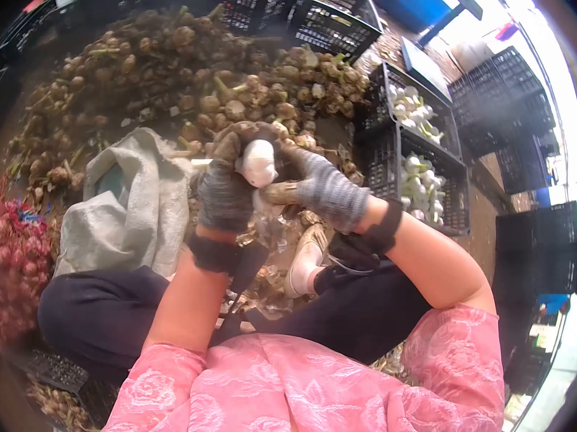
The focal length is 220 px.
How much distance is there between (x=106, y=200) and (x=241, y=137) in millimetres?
456

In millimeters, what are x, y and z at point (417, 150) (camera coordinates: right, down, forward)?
(453, -234, 664)

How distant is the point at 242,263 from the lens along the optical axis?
0.269 m

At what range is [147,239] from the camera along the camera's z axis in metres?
0.433

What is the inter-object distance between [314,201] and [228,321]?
1.031ft

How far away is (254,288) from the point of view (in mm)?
586

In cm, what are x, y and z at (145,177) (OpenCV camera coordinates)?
(-33.6, -9.7, 44.1)

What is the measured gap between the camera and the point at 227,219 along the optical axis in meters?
0.245

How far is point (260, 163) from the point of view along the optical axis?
8.99 inches

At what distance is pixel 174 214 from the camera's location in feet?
1.547

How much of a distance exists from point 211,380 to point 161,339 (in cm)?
8.8

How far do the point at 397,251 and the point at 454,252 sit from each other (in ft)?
0.256

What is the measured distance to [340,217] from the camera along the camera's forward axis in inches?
9.19

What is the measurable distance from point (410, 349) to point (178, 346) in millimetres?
350

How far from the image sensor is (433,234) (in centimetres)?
21.3

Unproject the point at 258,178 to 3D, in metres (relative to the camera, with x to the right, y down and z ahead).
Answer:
(-0.033, -0.041, 0.238)

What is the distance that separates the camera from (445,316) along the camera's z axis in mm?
209
